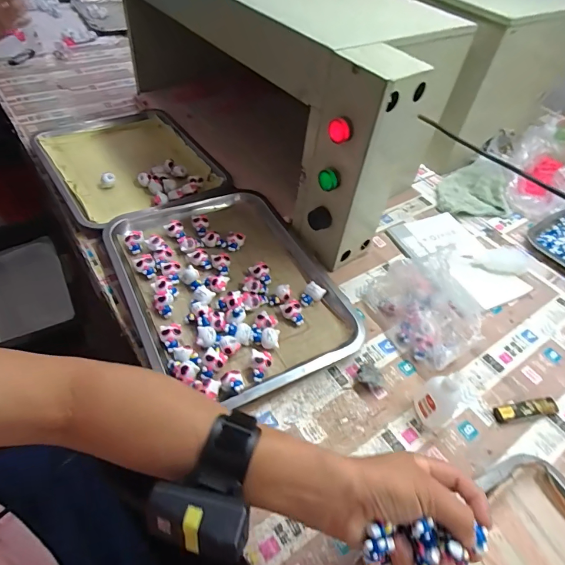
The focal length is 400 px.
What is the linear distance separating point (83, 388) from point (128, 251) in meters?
0.328

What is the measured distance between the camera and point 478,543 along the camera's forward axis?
30.0 cm

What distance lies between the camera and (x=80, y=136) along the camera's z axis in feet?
2.593

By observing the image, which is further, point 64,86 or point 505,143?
point 64,86

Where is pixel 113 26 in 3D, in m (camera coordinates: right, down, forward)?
(-0.529, -0.804, 1.265)

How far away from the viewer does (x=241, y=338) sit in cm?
49.7

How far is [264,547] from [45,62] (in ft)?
3.966

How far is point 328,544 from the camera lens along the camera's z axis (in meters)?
0.371

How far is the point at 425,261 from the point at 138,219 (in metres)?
0.425

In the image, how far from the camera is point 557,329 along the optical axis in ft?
1.882

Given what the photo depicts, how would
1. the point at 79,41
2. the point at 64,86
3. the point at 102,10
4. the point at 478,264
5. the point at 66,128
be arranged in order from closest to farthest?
the point at 478,264 < the point at 66,128 < the point at 64,86 < the point at 79,41 < the point at 102,10

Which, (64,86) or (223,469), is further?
(64,86)

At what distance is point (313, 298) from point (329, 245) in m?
0.082

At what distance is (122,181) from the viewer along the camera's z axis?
70.7 centimetres

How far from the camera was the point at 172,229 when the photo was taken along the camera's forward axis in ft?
2.007

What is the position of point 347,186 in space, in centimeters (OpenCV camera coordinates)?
(8.3, -12.3, 51.8)

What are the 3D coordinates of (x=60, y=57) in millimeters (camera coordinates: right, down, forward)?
(-585, -592, 1063)

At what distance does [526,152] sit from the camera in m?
0.803

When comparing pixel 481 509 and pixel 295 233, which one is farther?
pixel 295 233

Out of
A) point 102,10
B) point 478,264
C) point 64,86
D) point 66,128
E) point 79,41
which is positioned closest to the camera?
point 478,264

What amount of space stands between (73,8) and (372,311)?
1.527m

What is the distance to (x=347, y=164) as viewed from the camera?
0.500 m

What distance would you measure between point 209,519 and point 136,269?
38.1cm
